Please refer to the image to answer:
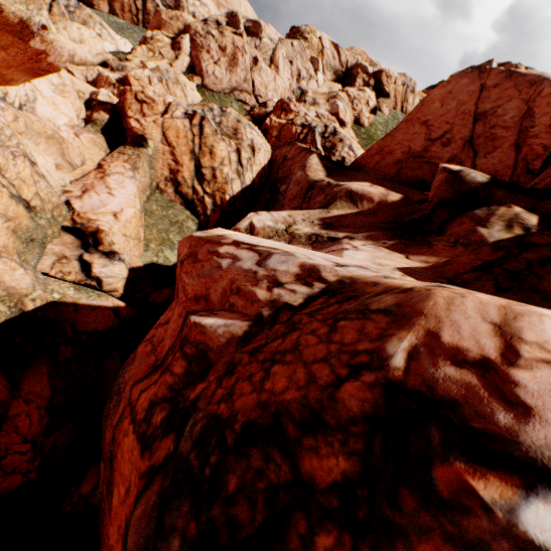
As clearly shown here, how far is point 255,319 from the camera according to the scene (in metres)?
6.98

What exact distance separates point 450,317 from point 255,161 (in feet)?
81.6

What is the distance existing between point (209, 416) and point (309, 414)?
1853 millimetres

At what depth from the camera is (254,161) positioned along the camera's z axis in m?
26.6

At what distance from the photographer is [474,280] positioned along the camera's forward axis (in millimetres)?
8888

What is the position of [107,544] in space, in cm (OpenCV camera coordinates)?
(-436, 698, 871)

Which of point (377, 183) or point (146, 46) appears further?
point (146, 46)

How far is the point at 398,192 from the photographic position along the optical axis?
60.2 feet

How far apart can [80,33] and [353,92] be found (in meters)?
37.1

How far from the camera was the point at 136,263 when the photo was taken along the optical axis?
17.9 metres

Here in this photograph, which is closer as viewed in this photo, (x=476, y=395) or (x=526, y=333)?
(x=476, y=395)

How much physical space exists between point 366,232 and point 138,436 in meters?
11.6

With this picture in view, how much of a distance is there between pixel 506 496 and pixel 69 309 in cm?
1513

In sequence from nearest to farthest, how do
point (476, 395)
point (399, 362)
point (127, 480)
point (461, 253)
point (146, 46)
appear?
point (476, 395) → point (399, 362) → point (127, 480) → point (461, 253) → point (146, 46)

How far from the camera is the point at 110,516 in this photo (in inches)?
335

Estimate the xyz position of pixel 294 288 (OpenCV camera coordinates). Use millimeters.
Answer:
(442, 291, 7281)

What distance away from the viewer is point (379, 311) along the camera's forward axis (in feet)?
16.2

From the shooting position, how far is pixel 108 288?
15.9m

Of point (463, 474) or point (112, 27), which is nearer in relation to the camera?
point (463, 474)

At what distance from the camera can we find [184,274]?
9730 millimetres

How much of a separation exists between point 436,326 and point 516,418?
130 centimetres

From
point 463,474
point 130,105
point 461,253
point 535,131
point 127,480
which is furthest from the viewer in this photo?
point 130,105

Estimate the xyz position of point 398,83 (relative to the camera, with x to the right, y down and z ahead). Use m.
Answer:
(21.04, -32.86, 53.55)
